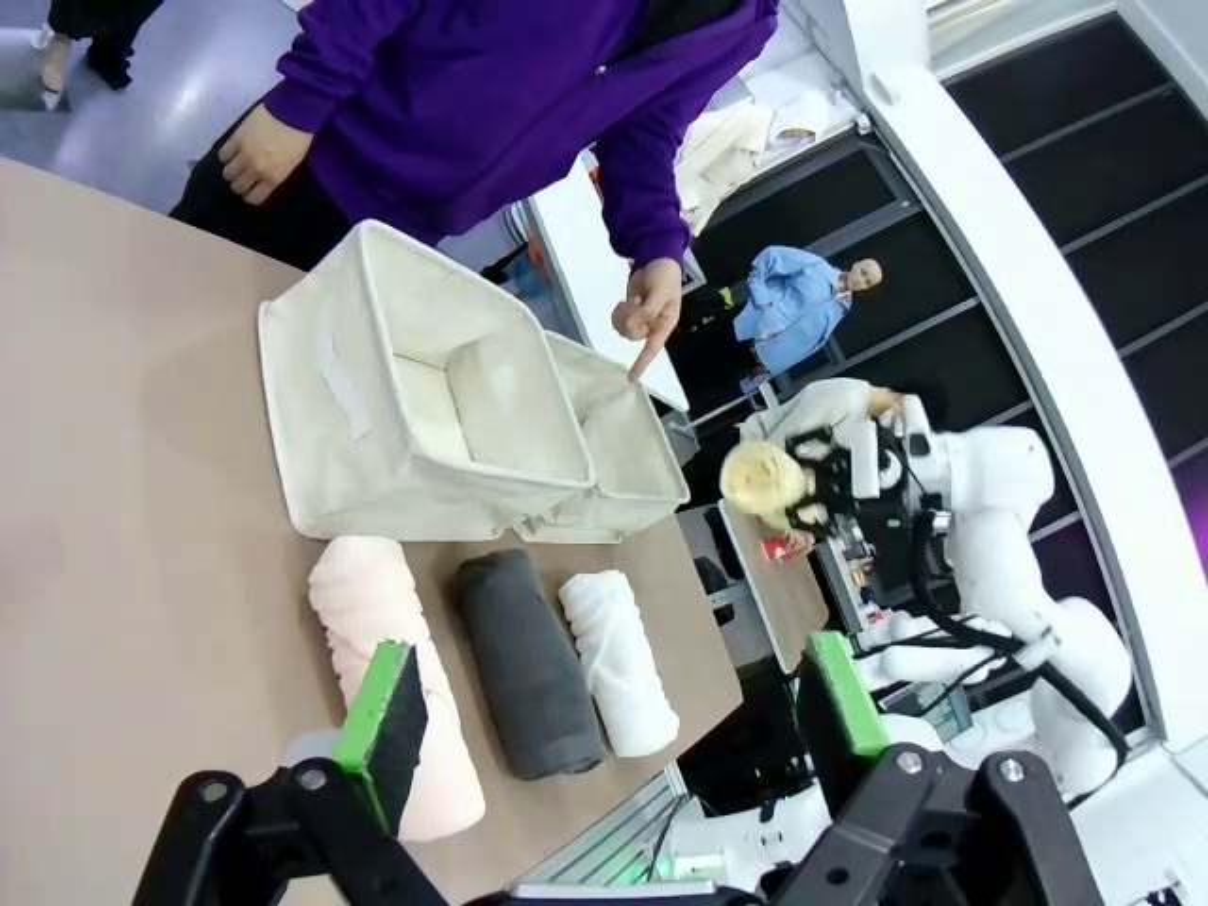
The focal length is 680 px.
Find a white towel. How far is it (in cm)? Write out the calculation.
Location: (597, 599)
Opposite edges: (587, 574), (650, 751)
Apparent span = sqrt((650 - 587)^2 + (751 - 574)^2) = 188 px
Actual span ≈ 20.8 cm
Depth = focal length * actual span / apparent span = 680 * 20.8 / 188 = 75.2 cm
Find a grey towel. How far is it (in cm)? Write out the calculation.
Location: (542, 712)
Opposite edges: (490, 555), (562, 772)
Apparent span = sqrt((562 - 490)^2 + (772 - 555)^2) = 229 px
Actual span ≈ 19.9 cm
Depth = focal length * actual span / apparent span = 680 * 19.9 / 229 = 59.1 cm
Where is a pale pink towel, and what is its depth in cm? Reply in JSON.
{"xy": [363, 584], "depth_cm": 43.9}
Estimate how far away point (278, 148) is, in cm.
56.8
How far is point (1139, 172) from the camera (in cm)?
327.6
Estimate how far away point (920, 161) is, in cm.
392.8
